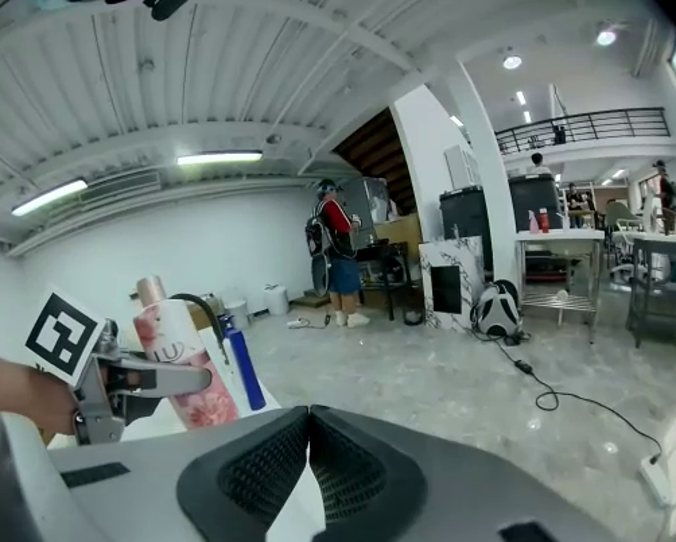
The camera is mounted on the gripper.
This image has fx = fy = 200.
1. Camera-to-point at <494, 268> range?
The range from the camera to the point at <494, 268> is 5.9ft.
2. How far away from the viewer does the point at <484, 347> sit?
The point at <484, 347> lies at roughly 4.5ft from the camera.
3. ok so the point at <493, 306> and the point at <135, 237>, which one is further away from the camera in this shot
Between the point at <135, 237> and the point at <493, 306>, the one that lies farther from the camera is the point at <135, 237>.
